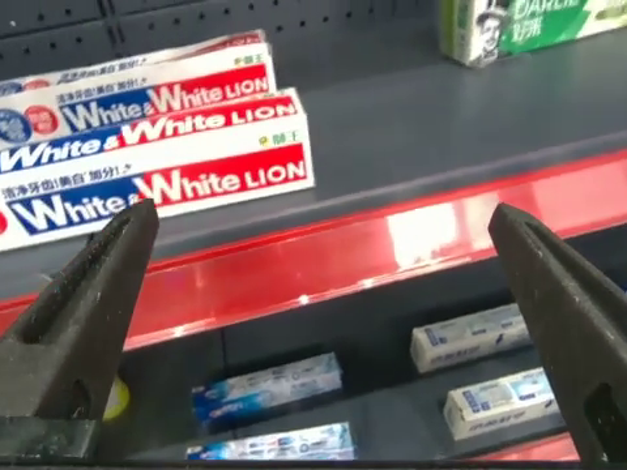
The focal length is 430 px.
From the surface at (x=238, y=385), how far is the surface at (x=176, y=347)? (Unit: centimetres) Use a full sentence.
Measured point to point, the surface at (x=238, y=385) and the surface at (x=176, y=347) are 13.5 centimetres apart.

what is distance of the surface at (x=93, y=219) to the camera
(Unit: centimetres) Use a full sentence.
The estimated depth of the surface at (x=93, y=219) from the camera is 20.8 centimetres.

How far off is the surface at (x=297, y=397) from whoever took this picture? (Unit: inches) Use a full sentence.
From the viewpoint of this photo, the surface at (x=297, y=397) is 23.1 inches away.

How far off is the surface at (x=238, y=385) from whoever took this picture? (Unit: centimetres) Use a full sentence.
Looking through the camera, the surface at (x=238, y=385) is about 57.6 centimetres away.

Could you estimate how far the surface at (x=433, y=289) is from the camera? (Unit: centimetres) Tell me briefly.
The depth of the surface at (x=433, y=289) is 69.6 centimetres.

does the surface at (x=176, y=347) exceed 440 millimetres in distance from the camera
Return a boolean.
True

